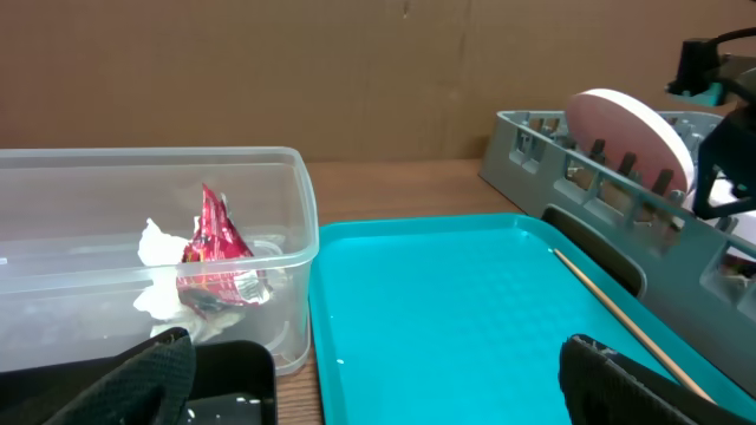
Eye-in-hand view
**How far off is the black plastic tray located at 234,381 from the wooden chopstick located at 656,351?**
The Euclidean distance from the wooden chopstick located at 656,351 to the black plastic tray located at 234,381 measures 33.5 cm.

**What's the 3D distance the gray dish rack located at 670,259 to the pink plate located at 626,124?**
As the crow flies, the gray dish rack located at 670,259 to the pink plate located at 626,124 is 16.0 cm.

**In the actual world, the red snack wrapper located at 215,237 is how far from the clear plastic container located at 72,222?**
The estimated distance from the clear plastic container located at 72,222 to the red snack wrapper located at 215,237 is 16.0 cm.

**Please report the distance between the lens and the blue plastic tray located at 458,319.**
Relative to the camera, the blue plastic tray located at 458,319 sits at a depth of 33.7 cm.

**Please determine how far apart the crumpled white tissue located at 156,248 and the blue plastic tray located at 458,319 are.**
distance from the crumpled white tissue located at 156,248 to the blue plastic tray located at 458,319 is roughly 25.9 cm

